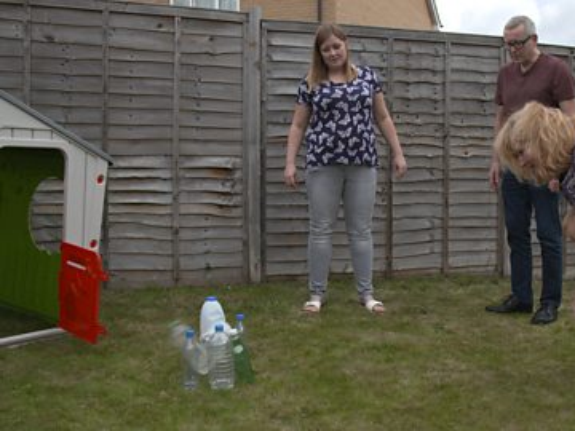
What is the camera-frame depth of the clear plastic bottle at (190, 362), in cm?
326.7
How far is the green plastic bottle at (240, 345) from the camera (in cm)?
326.8
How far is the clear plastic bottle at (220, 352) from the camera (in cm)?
321.3
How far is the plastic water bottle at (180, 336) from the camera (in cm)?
395.3
